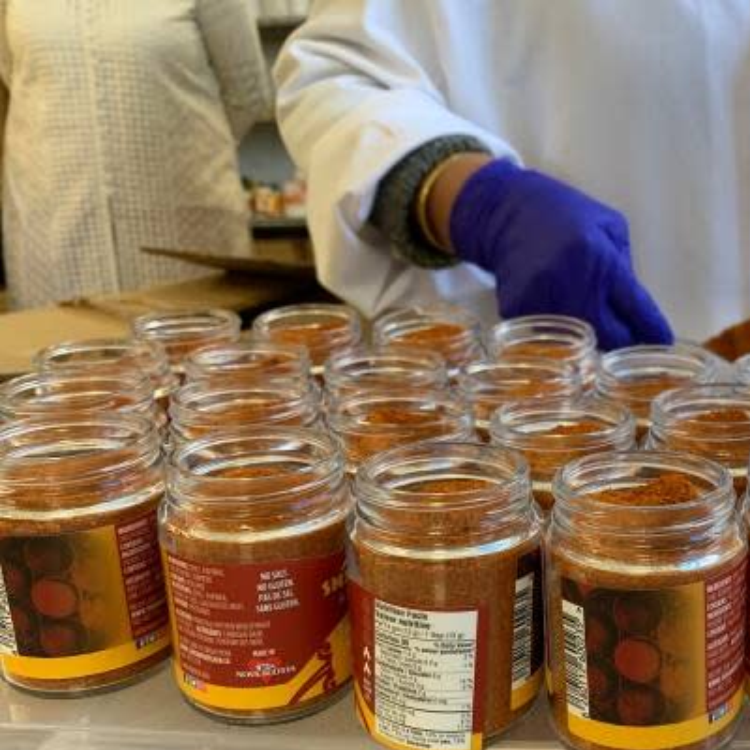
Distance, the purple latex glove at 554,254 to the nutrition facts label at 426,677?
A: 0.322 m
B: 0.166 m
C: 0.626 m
A
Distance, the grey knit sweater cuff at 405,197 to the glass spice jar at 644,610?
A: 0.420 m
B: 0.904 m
A
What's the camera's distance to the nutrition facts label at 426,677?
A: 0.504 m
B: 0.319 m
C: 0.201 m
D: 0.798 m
A
